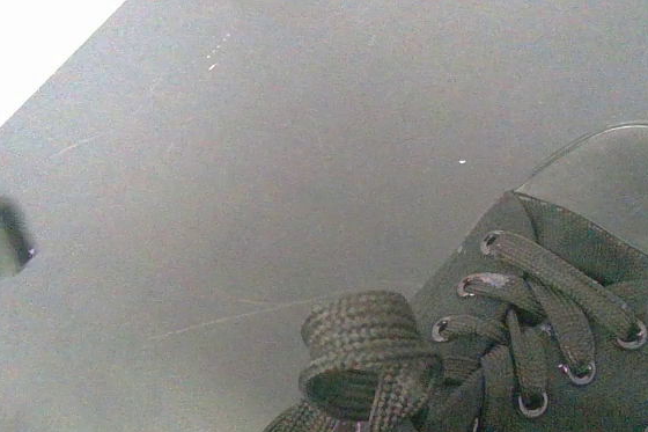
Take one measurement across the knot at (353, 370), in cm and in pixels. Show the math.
Physical span ≈ 2.9 cm
Edges: (313, 404), (414, 320)
Apparent span = √((414 − 313)² + (404 − 320)²) = 131 px
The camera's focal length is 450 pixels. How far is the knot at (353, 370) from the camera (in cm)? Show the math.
Distance from the camera = focal length × physical span / apparent span = 450 × 2.9 / 131 = 10.0 cm
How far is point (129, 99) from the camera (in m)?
0.406
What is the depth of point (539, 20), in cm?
25.1
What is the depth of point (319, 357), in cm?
9.6
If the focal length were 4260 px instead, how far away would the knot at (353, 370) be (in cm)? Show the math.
Distance from the camera = focal length × physical span / apparent span = 4260 × 2.9 / 131 = 94.3 cm
